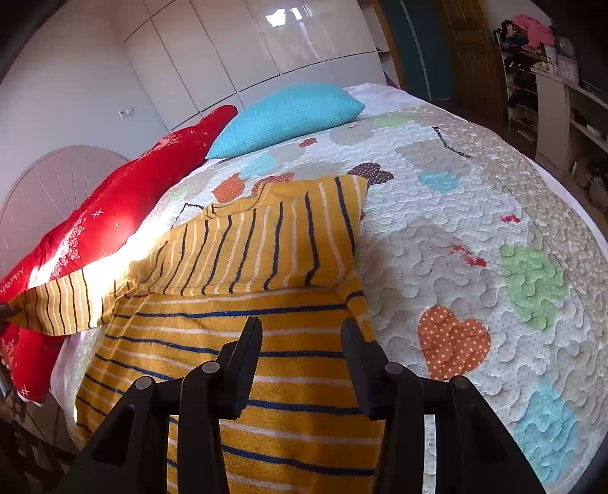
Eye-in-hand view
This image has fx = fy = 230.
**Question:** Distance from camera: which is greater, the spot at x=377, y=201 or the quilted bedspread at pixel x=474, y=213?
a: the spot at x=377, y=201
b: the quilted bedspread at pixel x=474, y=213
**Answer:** a

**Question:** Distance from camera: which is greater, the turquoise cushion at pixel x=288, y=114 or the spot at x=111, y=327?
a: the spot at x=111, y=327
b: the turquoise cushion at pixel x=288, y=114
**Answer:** b

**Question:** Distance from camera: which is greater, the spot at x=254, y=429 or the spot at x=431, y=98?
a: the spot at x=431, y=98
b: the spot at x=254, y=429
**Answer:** a

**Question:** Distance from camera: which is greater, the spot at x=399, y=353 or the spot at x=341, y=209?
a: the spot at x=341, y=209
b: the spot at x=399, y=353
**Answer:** a

